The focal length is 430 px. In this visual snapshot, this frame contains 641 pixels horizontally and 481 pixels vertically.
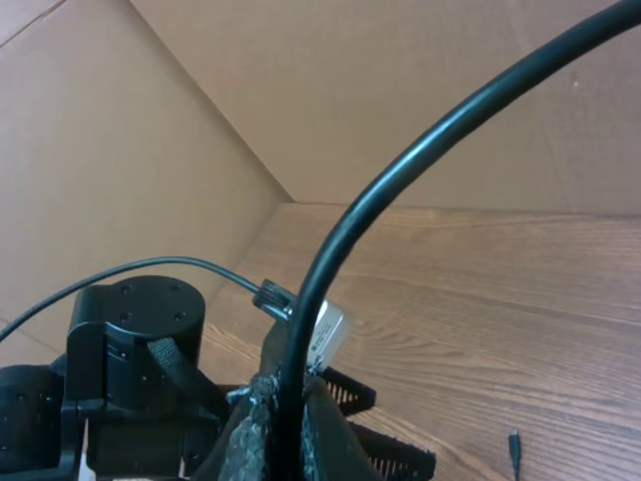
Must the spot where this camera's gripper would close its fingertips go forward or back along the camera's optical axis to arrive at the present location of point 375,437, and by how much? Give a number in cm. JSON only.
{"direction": "forward", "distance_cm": 16.0}

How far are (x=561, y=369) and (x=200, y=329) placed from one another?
1.540 ft

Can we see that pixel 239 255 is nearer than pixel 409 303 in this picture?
No

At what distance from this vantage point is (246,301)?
996mm

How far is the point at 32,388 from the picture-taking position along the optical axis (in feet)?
0.809

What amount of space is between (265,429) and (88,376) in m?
0.198

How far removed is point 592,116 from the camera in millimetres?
520

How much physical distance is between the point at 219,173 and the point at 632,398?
2.956 ft

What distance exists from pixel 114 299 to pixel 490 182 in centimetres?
61.7

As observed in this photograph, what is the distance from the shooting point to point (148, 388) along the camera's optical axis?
0.228m

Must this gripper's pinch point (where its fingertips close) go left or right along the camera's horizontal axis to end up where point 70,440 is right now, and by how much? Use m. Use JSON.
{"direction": "left", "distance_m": 0.133}

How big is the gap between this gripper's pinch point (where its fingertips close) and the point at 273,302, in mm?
211

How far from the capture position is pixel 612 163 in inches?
21.87

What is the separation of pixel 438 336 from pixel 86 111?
802 mm

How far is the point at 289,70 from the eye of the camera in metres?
0.739

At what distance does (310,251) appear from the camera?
0.977 metres

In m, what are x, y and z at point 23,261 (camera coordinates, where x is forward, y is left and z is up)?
(0.806, 0.575, -0.040)

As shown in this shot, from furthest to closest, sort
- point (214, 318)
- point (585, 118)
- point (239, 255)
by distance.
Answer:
point (239, 255) → point (214, 318) → point (585, 118)

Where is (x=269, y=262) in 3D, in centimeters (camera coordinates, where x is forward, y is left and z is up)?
(104.4, 12.5, -5.3)

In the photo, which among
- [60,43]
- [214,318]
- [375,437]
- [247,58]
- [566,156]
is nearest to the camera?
[375,437]

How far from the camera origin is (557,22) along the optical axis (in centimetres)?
45.4

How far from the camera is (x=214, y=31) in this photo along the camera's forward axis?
767 millimetres

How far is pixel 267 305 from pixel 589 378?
0.415 m

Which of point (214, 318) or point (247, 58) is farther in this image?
point (214, 318)

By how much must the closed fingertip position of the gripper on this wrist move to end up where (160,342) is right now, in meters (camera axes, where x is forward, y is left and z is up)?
(0.122, 0.076, -0.018)

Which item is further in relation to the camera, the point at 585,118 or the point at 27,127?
the point at 27,127

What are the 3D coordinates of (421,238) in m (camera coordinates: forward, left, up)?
(0.802, -0.183, 0.004)
